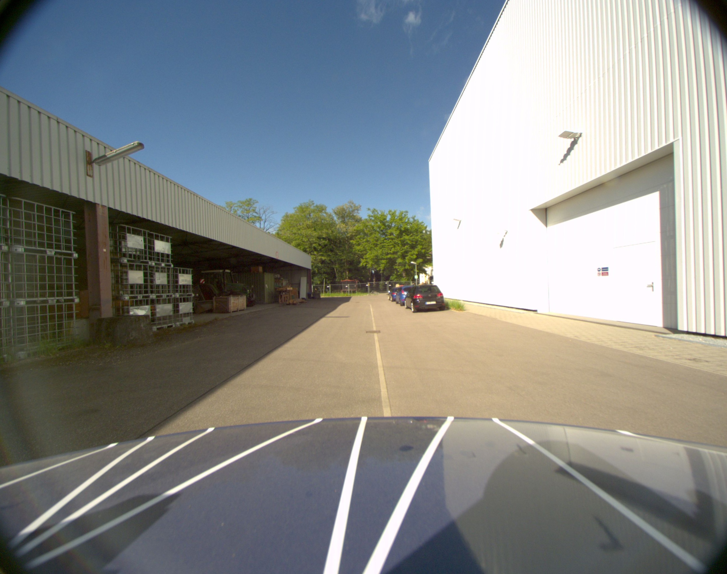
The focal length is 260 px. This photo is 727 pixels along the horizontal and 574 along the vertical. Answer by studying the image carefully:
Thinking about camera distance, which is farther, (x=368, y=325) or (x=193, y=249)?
(x=193, y=249)

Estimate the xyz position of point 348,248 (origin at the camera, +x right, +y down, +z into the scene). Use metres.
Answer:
(-3.25, -8.29, 51.51)

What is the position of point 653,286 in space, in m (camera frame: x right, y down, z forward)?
(7.65, -0.10, 6.77)

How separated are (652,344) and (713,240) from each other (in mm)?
2335

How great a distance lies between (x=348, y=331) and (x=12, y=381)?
762 cm

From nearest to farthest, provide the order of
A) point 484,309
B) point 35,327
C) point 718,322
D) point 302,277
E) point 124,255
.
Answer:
point 718,322
point 35,327
point 124,255
point 484,309
point 302,277

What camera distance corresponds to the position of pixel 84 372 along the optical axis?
5.17 metres

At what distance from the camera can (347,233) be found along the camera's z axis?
4987cm

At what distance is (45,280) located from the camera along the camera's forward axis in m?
6.52

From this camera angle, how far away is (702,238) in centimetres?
523

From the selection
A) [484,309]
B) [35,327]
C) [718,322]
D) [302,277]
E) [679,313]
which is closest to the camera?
[718,322]

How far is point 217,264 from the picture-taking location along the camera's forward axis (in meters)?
30.5

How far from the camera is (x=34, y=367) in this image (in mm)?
5461

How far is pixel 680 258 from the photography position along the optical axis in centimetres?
562

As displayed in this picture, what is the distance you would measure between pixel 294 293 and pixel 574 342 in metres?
25.1

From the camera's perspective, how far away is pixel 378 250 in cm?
4253

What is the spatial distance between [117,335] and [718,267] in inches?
536

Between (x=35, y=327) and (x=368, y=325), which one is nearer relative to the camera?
(x=35, y=327)

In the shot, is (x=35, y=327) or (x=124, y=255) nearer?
(x=35, y=327)

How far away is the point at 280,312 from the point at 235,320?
12.9ft

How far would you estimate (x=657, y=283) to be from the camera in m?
6.67

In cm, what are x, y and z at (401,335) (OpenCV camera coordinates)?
(123, 155, 862)

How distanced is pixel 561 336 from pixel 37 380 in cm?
1165
